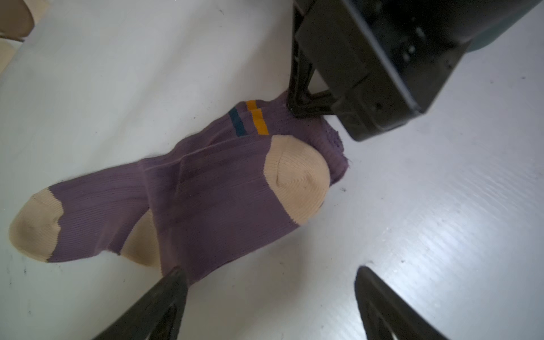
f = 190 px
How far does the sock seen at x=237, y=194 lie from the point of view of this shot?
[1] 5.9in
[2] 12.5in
[1] 5.9in
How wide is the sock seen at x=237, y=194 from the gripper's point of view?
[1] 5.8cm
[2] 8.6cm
[2] 8.6cm
